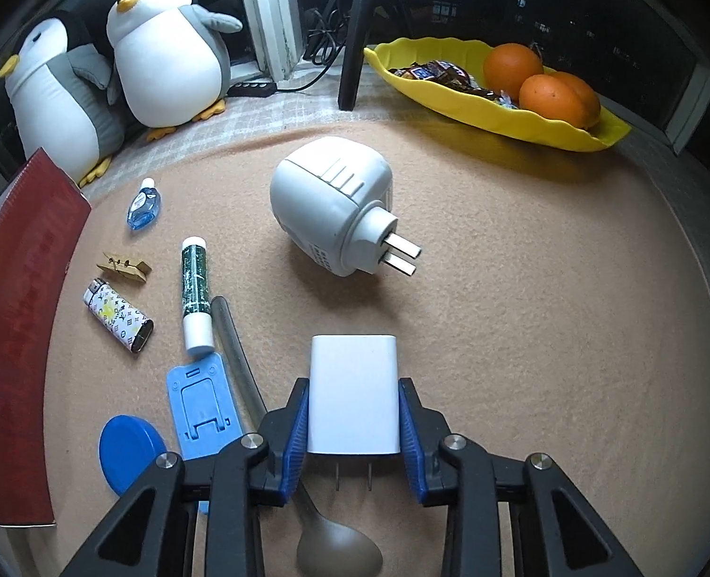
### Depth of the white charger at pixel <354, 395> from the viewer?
10.4 cm

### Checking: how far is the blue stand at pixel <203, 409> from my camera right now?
11.7 cm

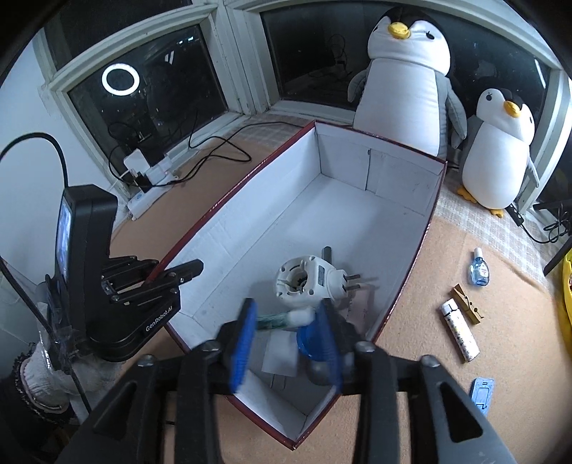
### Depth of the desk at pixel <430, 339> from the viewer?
19.5 cm

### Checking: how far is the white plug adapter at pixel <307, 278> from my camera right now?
20.6 cm

